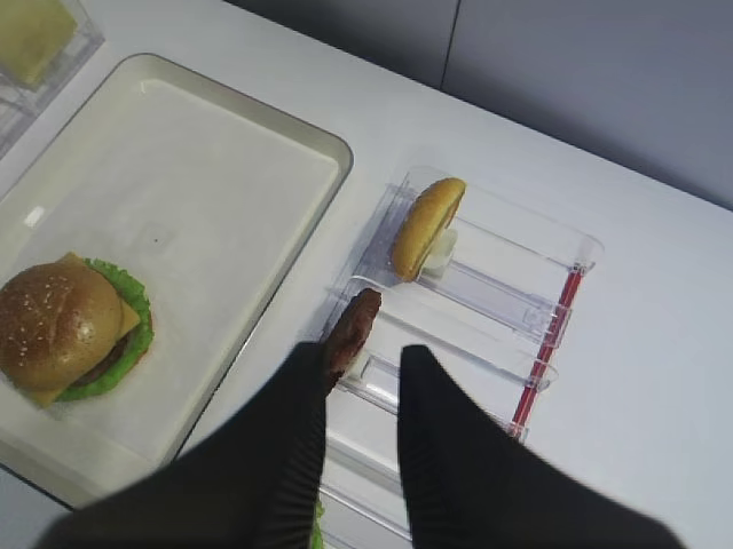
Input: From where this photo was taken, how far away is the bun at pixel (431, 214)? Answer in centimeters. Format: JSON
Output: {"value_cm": 41.5}
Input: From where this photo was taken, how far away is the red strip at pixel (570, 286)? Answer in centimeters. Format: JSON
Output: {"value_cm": 50.1}
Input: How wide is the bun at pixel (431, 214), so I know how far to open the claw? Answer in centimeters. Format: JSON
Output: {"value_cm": 3.0}
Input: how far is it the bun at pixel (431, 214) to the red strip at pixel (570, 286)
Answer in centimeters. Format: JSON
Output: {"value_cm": 16.9}
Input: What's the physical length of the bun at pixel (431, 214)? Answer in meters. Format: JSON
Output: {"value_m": 0.086}
